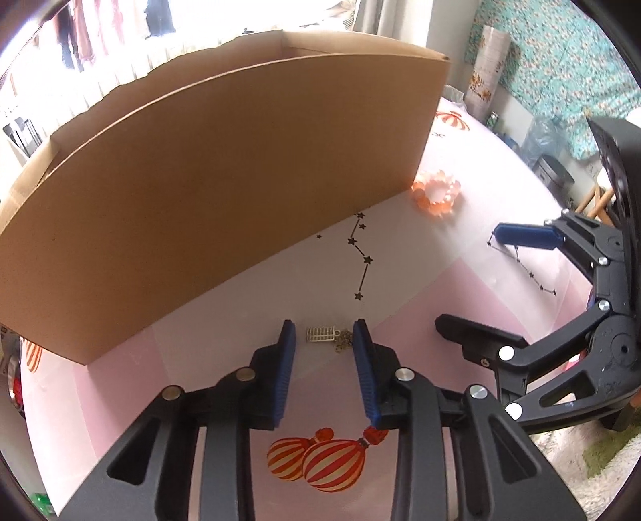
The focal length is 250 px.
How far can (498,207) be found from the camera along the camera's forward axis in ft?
0.580

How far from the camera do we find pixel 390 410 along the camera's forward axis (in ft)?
0.214

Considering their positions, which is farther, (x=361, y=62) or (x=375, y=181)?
(x=375, y=181)

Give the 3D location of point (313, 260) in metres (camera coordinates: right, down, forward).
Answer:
(-0.004, -0.006, 0.148)

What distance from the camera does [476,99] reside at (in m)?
1.011

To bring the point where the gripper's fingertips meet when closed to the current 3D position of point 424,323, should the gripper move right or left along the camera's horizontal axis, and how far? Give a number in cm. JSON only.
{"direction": "right", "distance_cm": 5.8}

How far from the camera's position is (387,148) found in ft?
0.410

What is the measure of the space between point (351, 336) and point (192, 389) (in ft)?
0.297

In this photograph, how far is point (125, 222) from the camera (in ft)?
0.224

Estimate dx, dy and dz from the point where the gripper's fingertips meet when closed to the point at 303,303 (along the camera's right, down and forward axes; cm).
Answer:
(-0.9, -1.6, 0.3)

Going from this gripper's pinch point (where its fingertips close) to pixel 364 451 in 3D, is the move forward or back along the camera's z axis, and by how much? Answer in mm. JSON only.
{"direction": "back", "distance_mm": 38}

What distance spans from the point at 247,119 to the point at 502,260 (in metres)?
0.183

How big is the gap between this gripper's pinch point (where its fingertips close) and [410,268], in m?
0.067

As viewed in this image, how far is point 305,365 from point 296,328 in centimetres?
2.1

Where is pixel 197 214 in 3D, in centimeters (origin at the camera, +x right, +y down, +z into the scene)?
(-5.0, -2.3, 8.9)

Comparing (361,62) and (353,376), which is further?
(353,376)

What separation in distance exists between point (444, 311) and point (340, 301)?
0.062 meters

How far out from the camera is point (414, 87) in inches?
3.63

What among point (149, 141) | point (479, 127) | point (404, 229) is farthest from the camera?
point (479, 127)

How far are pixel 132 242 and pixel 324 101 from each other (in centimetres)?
9.4

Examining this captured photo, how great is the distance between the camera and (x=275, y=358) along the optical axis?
90mm

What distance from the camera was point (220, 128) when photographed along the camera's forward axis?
0.066 meters

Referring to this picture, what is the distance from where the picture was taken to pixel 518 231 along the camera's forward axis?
136 millimetres

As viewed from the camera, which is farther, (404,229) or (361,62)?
(404,229)

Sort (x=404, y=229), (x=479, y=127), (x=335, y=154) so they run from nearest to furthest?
(x=335, y=154) → (x=404, y=229) → (x=479, y=127)

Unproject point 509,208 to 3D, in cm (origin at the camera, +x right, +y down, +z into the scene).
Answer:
(17.9, -5.8, 17.8)

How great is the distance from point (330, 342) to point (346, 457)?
6.1cm
